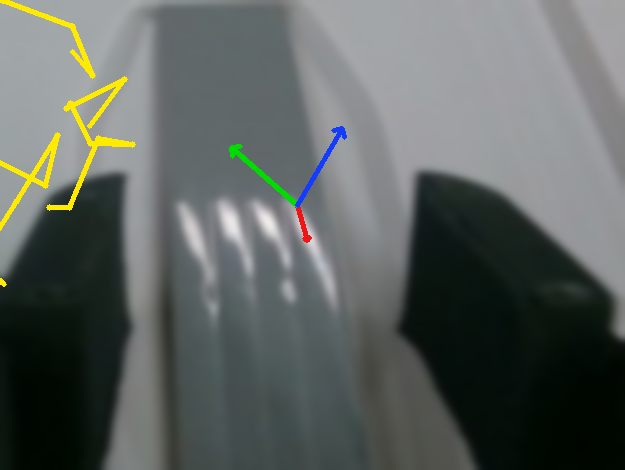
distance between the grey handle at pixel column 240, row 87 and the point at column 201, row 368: 0.057 m
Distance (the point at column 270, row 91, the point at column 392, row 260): 0.037 m
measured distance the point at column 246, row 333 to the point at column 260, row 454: 0.015 m
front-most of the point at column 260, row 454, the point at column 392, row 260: The point at column 260, row 454
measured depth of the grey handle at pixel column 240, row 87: 0.133 m
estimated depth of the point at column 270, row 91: 0.133 m
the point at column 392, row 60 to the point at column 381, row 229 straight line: 0.043 m
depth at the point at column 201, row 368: 0.095 m
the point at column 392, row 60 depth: 0.154 m
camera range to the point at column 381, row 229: 0.128 m
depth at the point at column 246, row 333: 0.099 m
